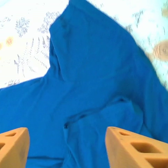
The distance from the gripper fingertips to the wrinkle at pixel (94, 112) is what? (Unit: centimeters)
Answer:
18.6 centimeters
